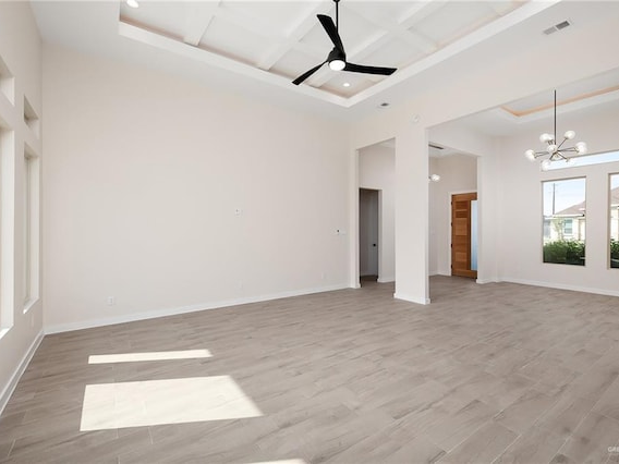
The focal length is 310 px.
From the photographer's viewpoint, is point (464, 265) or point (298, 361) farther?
point (464, 265)

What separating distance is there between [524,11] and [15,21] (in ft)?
16.6

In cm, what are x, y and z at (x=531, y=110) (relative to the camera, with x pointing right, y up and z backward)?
(465, 254, -640)

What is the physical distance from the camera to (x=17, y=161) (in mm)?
2944

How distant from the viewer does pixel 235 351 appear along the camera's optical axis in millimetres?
3422

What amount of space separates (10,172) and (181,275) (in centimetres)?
257

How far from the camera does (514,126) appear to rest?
6.96 m

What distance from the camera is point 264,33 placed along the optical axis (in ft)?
13.7

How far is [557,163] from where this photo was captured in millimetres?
6775

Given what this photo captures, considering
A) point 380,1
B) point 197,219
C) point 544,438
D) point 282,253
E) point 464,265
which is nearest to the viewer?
point 544,438

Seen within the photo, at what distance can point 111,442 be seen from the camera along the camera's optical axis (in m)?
1.97

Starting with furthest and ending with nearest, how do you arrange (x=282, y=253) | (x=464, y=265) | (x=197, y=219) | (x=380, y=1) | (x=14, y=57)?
(x=464, y=265), (x=282, y=253), (x=197, y=219), (x=380, y=1), (x=14, y=57)

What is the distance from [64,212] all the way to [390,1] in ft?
15.7

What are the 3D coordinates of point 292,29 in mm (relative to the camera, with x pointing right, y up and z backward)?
(-215, 2646, -4126)

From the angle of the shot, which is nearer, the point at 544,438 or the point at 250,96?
the point at 544,438

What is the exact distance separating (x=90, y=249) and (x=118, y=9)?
292 centimetres

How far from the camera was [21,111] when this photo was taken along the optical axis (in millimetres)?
3031

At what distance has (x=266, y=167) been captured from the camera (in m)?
5.90

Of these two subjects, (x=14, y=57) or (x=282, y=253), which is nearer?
(x=14, y=57)

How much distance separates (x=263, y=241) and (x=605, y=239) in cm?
677

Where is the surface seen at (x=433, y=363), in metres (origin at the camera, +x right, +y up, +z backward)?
(1.20, -1.27, -2.99)

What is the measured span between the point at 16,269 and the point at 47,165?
1809 millimetres

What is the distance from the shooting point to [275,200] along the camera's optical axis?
601 centimetres
